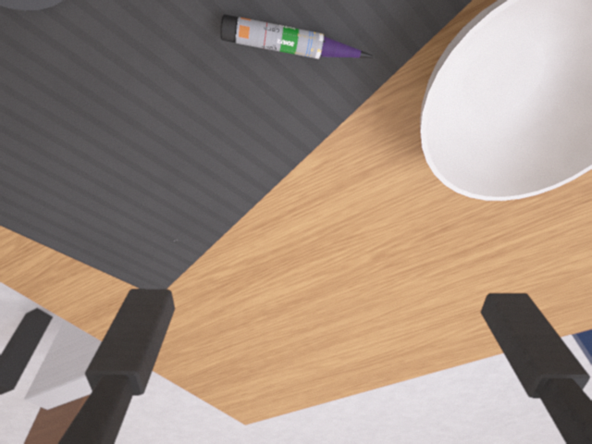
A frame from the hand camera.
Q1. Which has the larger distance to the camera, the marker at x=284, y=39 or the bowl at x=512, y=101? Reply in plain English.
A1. The bowl is the more distant one.

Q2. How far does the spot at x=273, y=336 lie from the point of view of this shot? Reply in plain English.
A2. Around 18.4 inches.

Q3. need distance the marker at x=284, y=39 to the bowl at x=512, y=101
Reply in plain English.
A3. Roughly 6.6 inches in a straight line.

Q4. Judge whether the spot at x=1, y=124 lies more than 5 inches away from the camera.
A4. yes

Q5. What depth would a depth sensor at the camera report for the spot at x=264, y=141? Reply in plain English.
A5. Around 11.5 inches.

